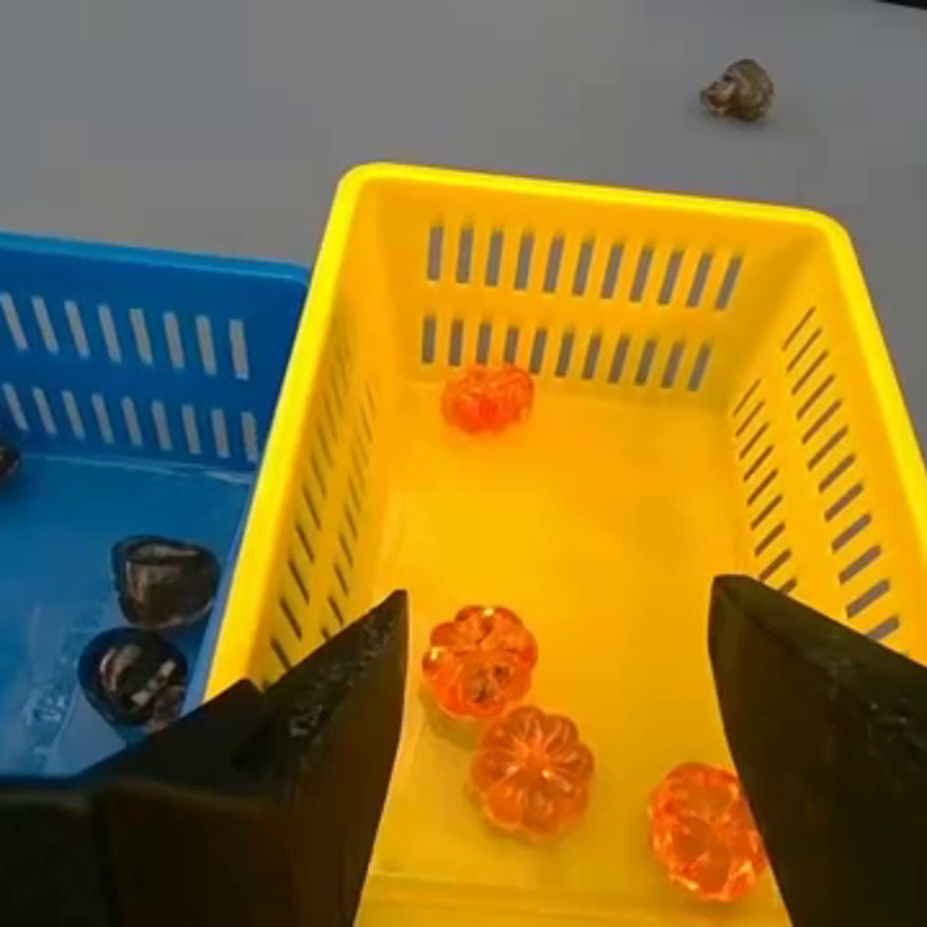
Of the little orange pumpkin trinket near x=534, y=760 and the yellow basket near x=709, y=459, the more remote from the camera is the yellow basket.
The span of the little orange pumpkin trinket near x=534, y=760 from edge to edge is 2.2 centimeters.
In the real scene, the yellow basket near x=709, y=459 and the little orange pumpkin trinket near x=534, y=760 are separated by 9.2 centimeters, point to point.
